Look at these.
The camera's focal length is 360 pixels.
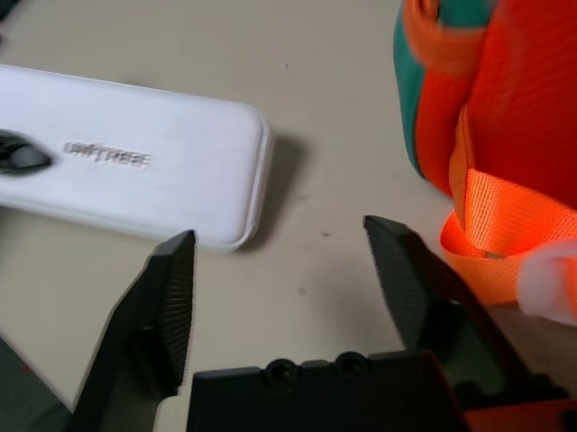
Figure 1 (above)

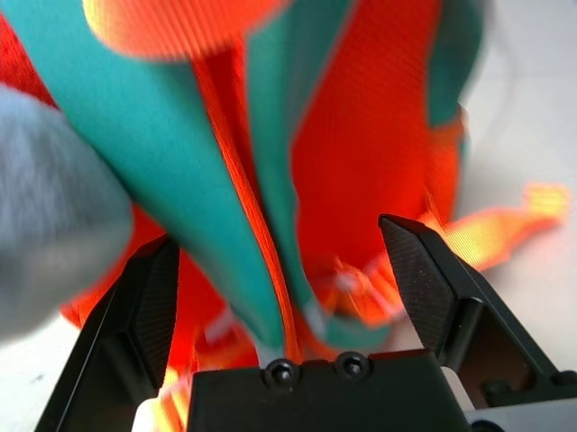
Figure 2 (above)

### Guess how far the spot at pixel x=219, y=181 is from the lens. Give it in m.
0.102

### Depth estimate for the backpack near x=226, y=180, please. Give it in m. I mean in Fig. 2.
0.102

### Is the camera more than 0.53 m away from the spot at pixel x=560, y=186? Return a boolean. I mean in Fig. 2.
False

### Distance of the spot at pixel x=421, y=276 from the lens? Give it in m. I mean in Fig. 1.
0.098

